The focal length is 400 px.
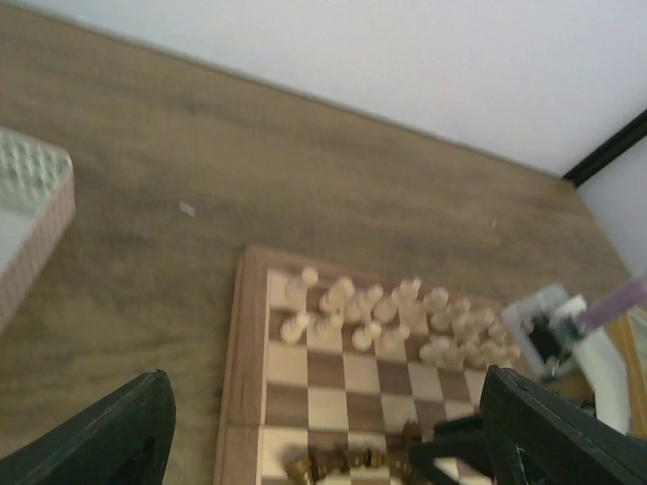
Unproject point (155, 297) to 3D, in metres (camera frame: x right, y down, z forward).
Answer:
(-0.128, 0.042, 0.304)

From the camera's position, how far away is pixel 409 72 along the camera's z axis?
0.597 metres

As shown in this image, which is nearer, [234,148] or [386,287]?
[386,287]

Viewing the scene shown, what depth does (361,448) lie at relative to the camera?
0.276 metres

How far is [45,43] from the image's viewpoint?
0.409 meters

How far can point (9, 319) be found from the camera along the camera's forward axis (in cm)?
25.5

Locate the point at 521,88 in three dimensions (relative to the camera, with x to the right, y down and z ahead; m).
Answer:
(0.322, -0.250, 0.649)

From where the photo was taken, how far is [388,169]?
1.778ft

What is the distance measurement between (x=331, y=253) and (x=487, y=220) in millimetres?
286

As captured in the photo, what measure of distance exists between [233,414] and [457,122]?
2.003ft

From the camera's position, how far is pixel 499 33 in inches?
22.23

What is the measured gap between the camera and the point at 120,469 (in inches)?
2.97

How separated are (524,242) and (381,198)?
0.808 ft

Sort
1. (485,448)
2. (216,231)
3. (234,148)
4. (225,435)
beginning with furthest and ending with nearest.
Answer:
1. (234,148)
2. (216,231)
3. (225,435)
4. (485,448)

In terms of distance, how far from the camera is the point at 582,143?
0.770 m

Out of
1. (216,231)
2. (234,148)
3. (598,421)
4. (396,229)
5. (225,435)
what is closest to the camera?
(598,421)

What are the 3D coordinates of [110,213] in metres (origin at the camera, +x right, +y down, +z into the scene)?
(-0.175, -0.024, 0.329)

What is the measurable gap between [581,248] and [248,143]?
0.563 meters

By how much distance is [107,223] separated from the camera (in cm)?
32.3

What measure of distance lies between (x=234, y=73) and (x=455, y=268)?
373 millimetres

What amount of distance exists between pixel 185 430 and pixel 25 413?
0.299ft

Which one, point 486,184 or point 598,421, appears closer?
point 598,421

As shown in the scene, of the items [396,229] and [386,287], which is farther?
[396,229]
